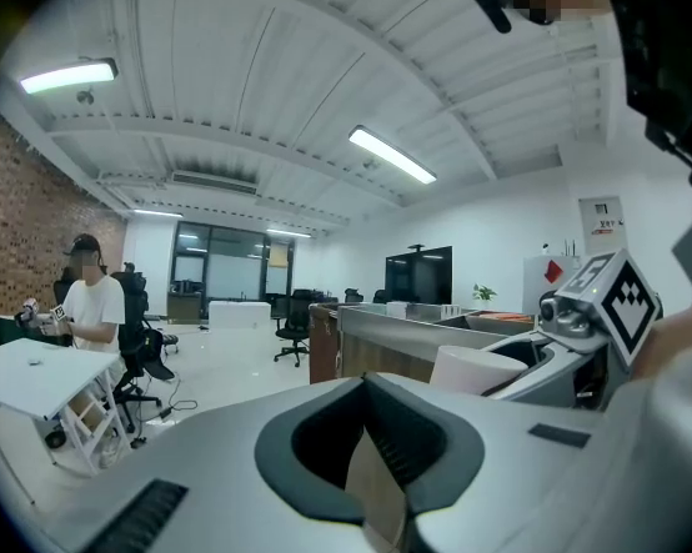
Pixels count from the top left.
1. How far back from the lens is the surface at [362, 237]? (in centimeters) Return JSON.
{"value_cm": 441.4}
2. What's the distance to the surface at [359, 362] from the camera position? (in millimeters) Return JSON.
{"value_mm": 541}
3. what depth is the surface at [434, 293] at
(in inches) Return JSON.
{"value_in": 85.8}
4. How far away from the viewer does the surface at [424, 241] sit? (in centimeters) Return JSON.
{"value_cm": 297.3}
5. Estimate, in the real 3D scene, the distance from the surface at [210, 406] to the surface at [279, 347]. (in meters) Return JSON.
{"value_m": 1.840}
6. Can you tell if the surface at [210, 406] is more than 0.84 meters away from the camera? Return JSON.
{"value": true}
